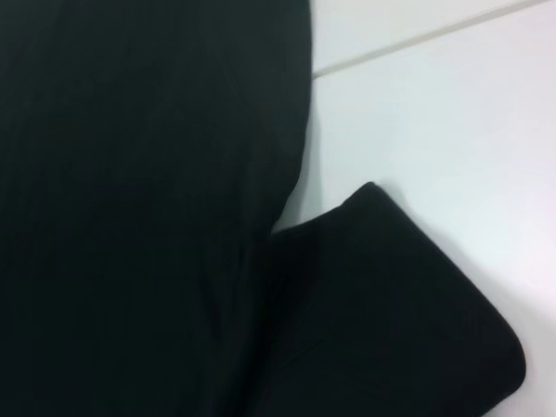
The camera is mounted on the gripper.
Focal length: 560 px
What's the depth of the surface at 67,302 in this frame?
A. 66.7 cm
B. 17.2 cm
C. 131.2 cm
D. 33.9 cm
D
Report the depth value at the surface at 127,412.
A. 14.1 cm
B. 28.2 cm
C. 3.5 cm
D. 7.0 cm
B
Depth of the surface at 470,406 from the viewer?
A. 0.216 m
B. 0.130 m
A
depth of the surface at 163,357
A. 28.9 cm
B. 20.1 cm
A
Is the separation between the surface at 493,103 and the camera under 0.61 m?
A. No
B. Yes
B
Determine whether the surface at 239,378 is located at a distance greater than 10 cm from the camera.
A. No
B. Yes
B
